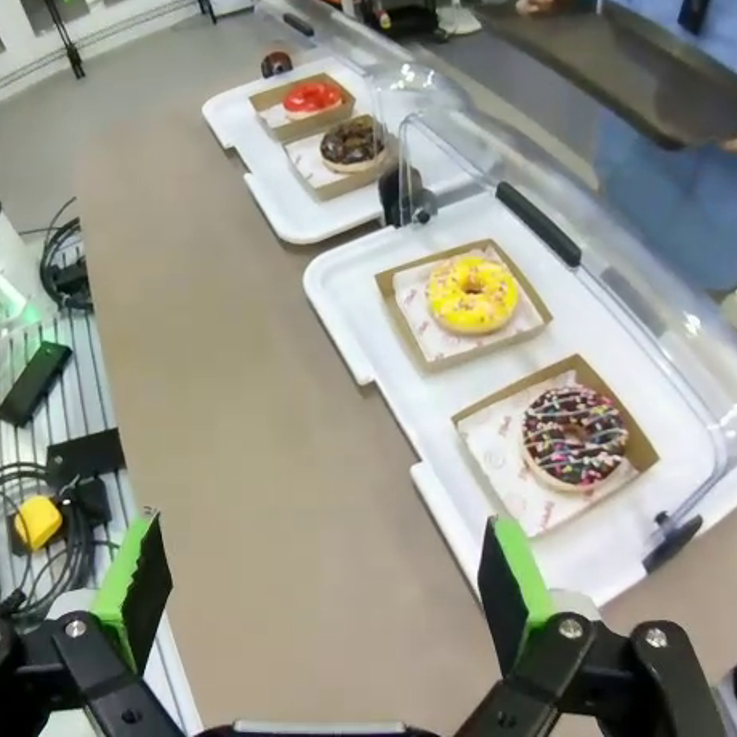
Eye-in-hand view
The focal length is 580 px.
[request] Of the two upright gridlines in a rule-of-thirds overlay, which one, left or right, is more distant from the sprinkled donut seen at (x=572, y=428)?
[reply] Left
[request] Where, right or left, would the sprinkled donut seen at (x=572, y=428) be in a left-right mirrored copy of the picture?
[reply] Left
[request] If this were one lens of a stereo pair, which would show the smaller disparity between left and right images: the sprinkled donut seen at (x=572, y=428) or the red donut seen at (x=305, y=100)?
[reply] The red donut
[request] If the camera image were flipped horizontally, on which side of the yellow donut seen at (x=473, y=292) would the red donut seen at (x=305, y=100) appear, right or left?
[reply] Right
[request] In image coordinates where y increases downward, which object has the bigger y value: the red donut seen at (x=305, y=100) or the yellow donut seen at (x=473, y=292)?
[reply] The yellow donut
